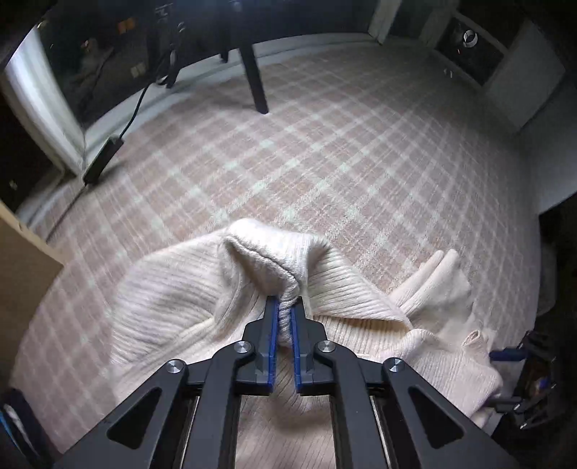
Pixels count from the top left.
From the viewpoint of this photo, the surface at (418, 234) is 8.8 inches away.
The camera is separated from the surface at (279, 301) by 4.5 inches.
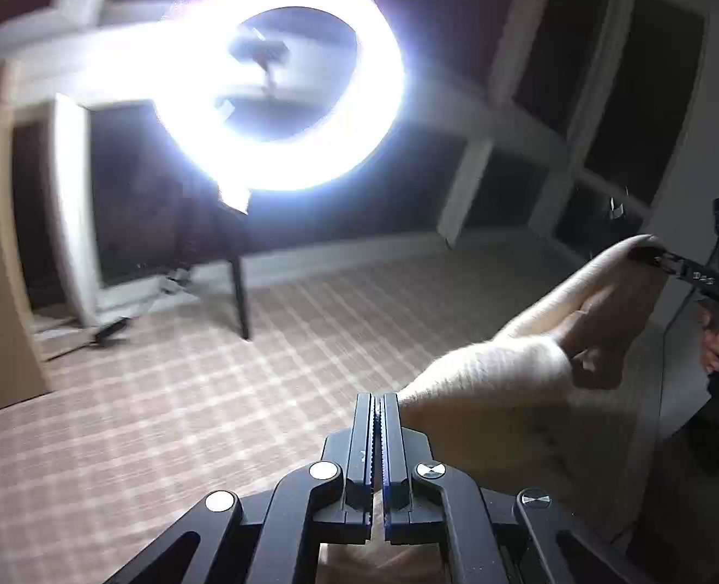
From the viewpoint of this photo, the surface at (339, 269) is 27.6 inches away.
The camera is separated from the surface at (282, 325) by 20.6 inches.
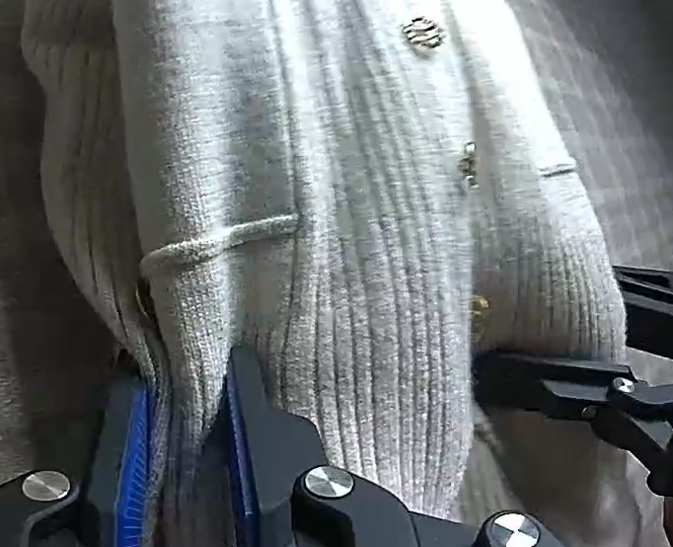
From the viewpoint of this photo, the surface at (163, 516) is 4.3 inches away.
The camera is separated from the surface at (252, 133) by 4.6 inches.
